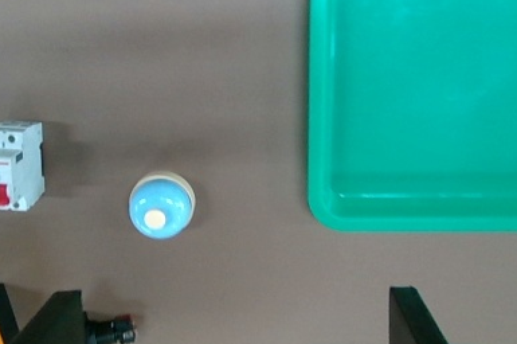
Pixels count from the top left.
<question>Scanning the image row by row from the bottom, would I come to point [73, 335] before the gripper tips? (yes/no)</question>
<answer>Yes.</answer>
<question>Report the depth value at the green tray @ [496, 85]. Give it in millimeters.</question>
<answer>Roughly 495 millimeters.</answer>
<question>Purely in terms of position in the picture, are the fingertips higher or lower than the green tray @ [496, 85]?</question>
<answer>The fingertips are lower in the picture.</answer>
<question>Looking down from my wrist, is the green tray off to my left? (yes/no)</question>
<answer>No</answer>
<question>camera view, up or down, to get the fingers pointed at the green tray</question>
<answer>Shift up.</answer>
